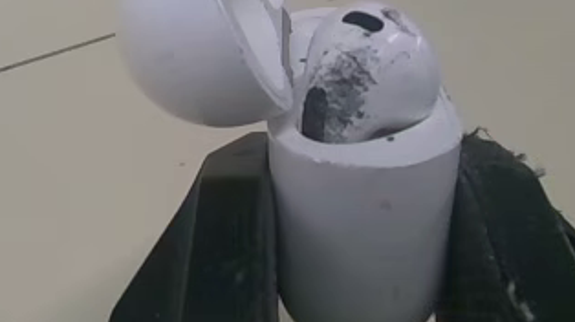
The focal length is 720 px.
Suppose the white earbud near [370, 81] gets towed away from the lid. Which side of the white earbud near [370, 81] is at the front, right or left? Right
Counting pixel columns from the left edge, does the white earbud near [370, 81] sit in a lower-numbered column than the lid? No
